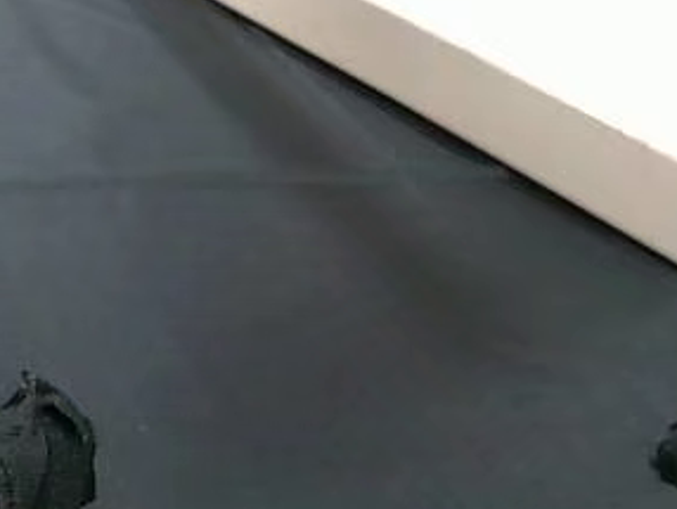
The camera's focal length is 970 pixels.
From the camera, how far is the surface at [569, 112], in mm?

That's 381mm.

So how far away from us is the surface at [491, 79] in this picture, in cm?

40.3cm or so.

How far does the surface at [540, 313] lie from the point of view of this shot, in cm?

I'd estimate 31.2cm.

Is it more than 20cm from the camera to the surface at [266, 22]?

Yes.

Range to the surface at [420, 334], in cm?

Looks like 28.4cm.

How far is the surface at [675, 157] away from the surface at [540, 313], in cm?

About 9.3cm.

